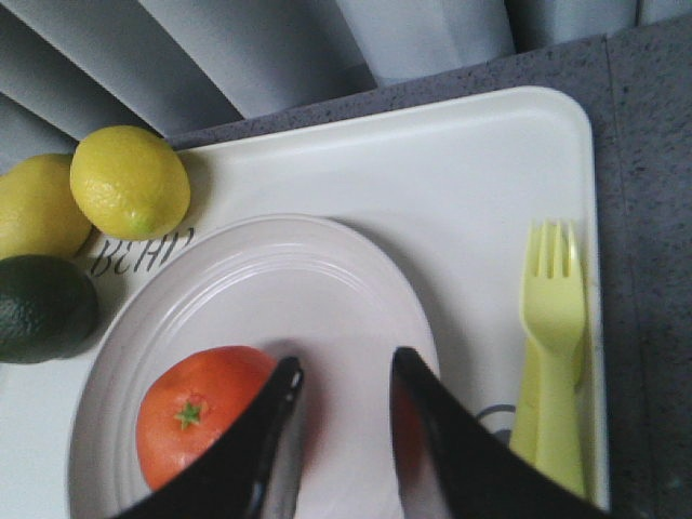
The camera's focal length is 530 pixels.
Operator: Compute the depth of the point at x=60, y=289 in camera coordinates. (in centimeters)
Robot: Around 30.4 centimeters.
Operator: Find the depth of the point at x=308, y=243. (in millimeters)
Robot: Around 284 millimeters.
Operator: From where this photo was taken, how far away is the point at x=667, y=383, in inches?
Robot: Around 7.8 inches.
